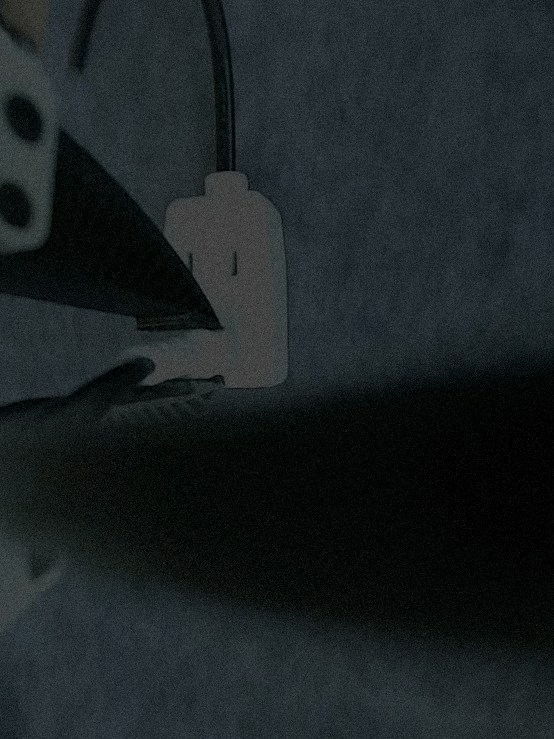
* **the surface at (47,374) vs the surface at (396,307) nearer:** the surface at (396,307)
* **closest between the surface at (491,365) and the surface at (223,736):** the surface at (491,365)
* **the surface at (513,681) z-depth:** 125 mm
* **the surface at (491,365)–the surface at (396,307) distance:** 27 mm
